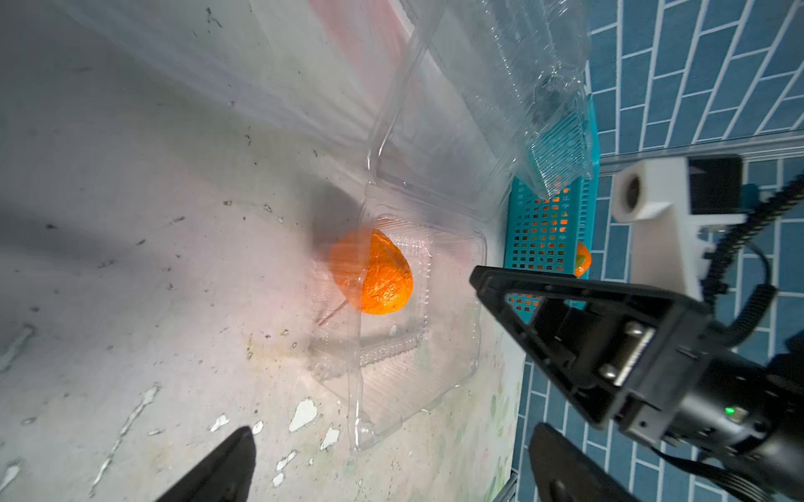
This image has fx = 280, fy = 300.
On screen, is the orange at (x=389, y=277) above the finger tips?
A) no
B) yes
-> B)
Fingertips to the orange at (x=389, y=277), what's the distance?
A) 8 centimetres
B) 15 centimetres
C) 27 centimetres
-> A)
